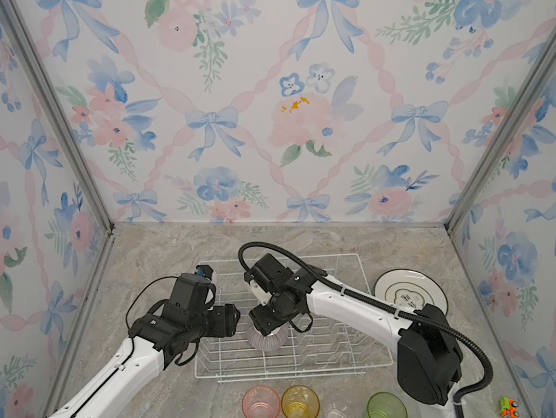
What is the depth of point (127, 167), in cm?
109.1
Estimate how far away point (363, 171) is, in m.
1.109
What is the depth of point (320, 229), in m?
1.228
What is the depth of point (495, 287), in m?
1.050
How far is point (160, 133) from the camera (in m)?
1.011
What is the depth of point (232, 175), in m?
1.120
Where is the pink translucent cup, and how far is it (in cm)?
(261, 404), 85.3 cm
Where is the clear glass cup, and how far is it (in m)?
(343, 414), 0.834 m
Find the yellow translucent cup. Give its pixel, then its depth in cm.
(300, 403), 84.9 cm
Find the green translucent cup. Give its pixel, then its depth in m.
(386, 413), 0.837 m
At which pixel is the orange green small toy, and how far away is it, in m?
(508, 406), 0.832 m
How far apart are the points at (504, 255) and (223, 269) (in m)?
0.809
